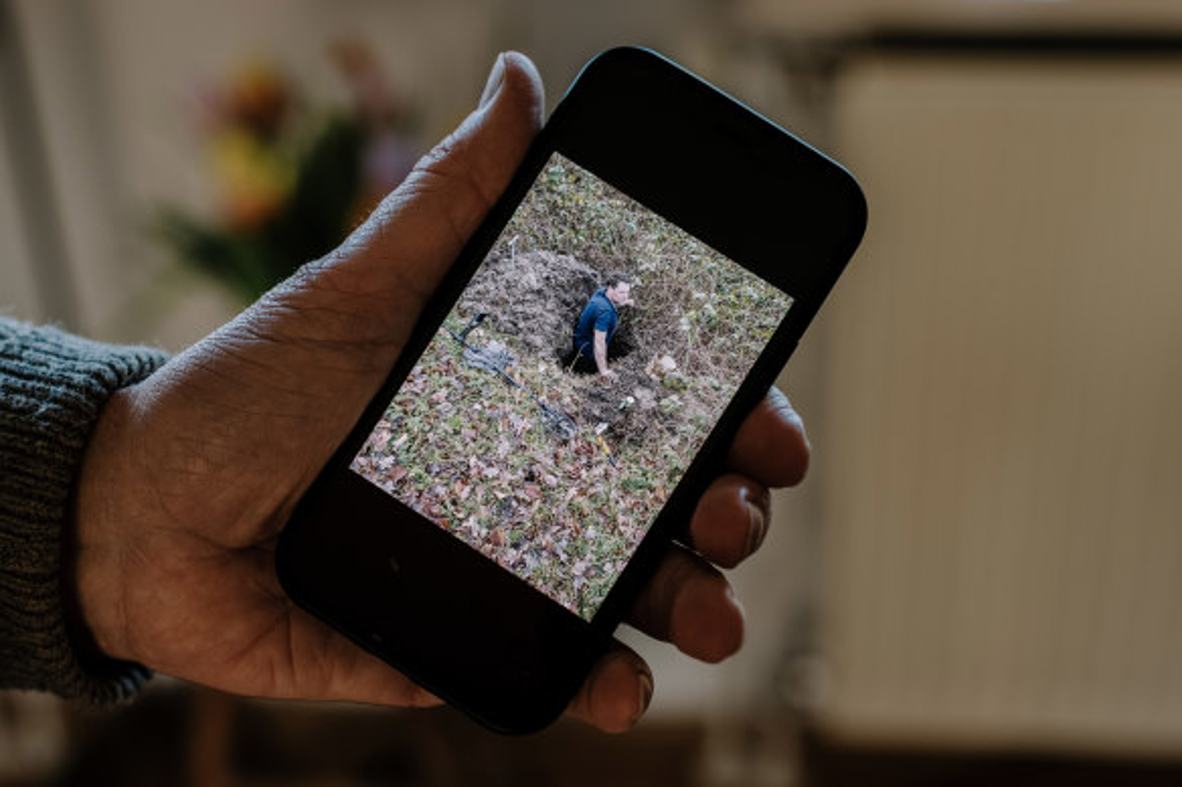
> Say the depth of the black smartphone near (533, 407). (Unit: cm)
34.1
> distance camera the point at (480, 365)
(Unit: cm)
34.3
> What is the true 3D distance from the black smartphone near (533, 407) to the point at (804, 162), in cm?
8.0
> Depth of the point at (755, 156) from the viewer, in cm?
33.9
> I need to know if the point at (804, 162) is closer than 80 cm to the camera.
Yes
> Let me check the distance from the point at (755, 156) to the point at (480, 365). (Unit: cm)
7.6
> Can you tell if the point at (842, 235) is more than 70 cm away from the camera?
No
